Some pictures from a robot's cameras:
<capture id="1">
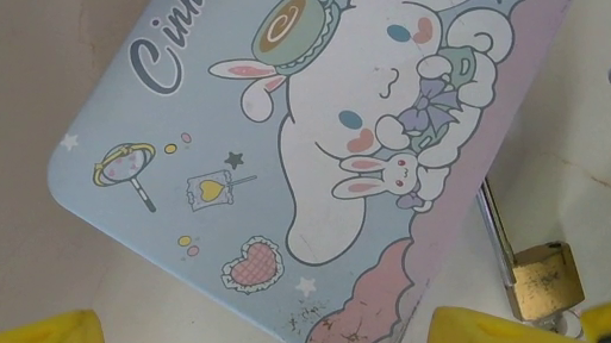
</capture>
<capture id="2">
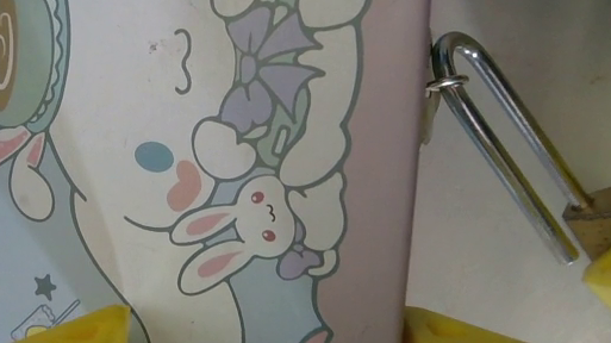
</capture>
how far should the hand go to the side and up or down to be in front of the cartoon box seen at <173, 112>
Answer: left 2 cm; up 4 cm
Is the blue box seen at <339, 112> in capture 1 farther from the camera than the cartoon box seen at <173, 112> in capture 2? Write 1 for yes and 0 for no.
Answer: 1
